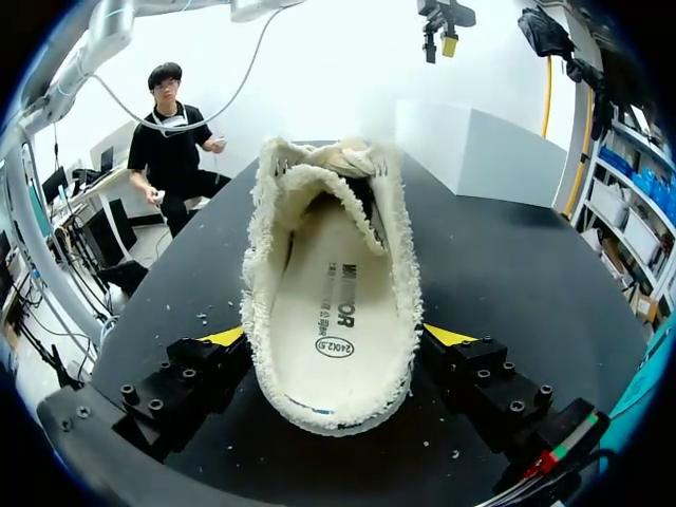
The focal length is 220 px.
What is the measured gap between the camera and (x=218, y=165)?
4.473ft

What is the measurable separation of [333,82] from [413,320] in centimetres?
140.1

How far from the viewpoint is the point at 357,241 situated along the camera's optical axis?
141 millimetres

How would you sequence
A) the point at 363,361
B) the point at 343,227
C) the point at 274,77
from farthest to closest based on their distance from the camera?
the point at 274,77 > the point at 343,227 > the point at 363,361

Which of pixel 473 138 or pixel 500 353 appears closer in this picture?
pixel 500 353

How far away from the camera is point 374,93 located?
1.083 m

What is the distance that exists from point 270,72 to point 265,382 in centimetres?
151.1

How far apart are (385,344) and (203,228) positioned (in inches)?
9.36

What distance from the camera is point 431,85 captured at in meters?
0.999

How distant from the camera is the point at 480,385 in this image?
0.172 feet

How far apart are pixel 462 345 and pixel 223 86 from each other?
163.3 cm

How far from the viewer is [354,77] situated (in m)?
1.016

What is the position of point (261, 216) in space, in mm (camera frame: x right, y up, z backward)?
(-37, 17, -101)

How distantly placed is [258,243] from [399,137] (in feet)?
1.908

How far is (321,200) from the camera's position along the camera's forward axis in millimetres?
164

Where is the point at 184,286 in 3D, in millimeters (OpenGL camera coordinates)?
(-134, -31, -157)

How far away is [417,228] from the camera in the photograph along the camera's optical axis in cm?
22.9

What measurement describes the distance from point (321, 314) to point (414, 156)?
0.468 m

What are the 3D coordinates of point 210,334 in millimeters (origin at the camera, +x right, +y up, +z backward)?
(-87, -56, -124)

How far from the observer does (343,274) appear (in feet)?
0.413

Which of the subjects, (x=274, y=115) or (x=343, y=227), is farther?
(x=274, y=115)

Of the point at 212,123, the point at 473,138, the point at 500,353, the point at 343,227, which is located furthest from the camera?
the point at 212,123

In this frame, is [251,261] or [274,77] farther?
[274,77]
